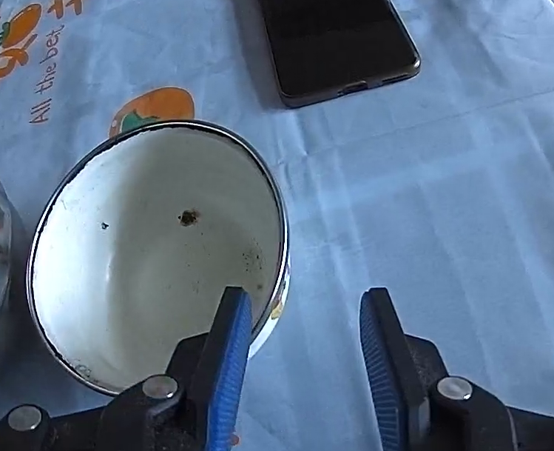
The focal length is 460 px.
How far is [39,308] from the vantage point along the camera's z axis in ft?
0.505

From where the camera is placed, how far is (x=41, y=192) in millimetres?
239

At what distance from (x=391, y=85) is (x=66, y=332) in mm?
186

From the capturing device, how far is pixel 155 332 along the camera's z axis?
0.614 ft

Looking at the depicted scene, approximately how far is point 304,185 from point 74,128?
0.151 m

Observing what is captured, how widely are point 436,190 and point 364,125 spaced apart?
0.156 ft

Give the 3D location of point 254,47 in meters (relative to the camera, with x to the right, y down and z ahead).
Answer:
(-0.014, -0.102, 0.246)

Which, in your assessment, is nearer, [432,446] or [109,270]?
[432,446]

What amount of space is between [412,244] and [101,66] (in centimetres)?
22.5

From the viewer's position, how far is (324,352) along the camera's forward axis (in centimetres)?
17.2

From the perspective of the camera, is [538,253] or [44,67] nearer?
[538,253]

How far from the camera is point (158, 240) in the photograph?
0.204 m

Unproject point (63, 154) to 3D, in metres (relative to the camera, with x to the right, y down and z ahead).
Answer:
(-0.127, -0.040, 0.246)

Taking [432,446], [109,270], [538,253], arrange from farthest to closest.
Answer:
[109,270] > [538,253] > [432,446]

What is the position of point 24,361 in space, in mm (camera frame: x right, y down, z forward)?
(-128, 71, 197)

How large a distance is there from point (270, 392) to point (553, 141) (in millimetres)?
168

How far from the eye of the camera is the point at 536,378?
14.7cm

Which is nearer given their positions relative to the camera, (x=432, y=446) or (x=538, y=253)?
(x=432, y=446)

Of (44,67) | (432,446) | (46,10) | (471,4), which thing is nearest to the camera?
(432,446)

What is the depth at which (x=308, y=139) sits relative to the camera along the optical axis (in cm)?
21.3

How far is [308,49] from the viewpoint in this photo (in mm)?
228

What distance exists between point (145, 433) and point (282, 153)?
161 mm

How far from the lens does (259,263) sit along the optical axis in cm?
18.8
